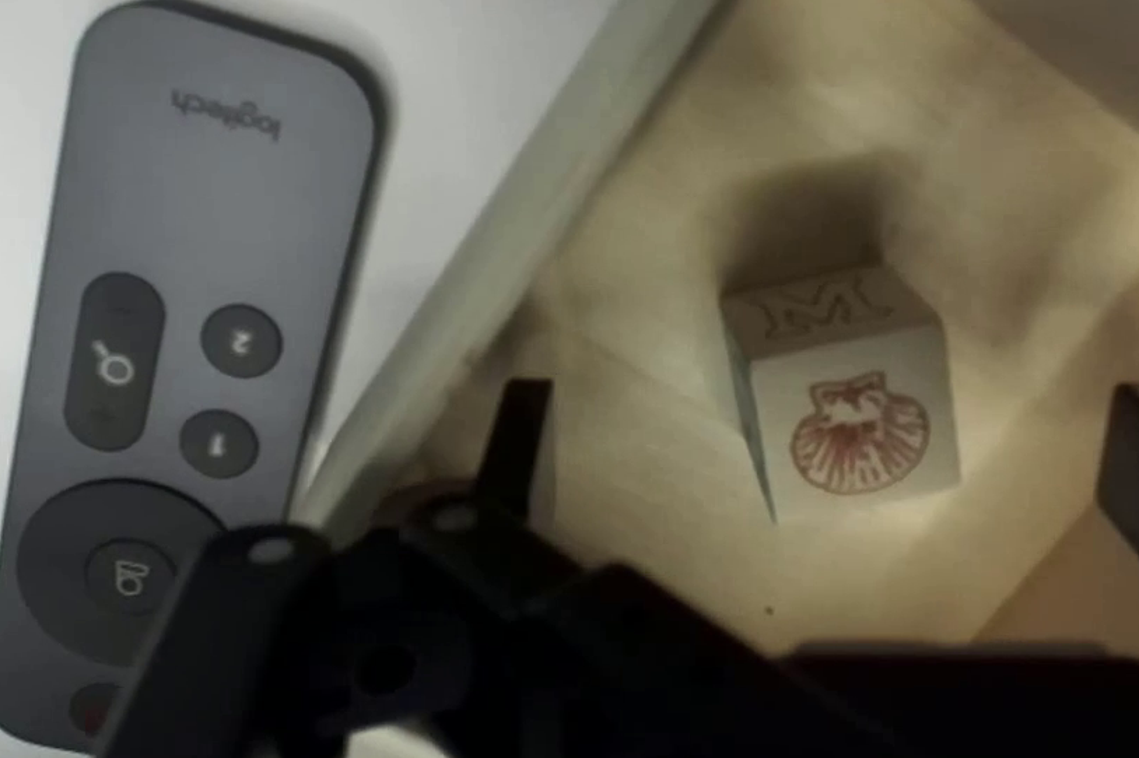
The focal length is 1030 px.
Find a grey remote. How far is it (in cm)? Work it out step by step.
Pixel: (221, 126)
Edge pixels: (29, 360), (312, 405)
Size in the image = sqrt((312 - 29)**2 + (405 - 360)**2) = 287 px
Actual size ~ 4.6 cm
Depth = focal length * actual size / size in the image = 1030 * 4.6 / 287 = 16.5 cm
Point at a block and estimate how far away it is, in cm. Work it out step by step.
Pixel: (837, 336)
Edge pixels: (822, 275), (868, 507)
Size in the image = sqrt((868 - 822)**2 + (507 - 275)**2) = 237 px
Actual size ~ 3.9 cm
Depth = focal length * actual size / size in the image = 1030 * 3.9 / 237 = 16.9 cm
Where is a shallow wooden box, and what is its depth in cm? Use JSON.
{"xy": [974, 102], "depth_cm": 17.2}
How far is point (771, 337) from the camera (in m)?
0.16
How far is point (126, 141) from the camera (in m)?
0.16
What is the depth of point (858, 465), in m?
0.16
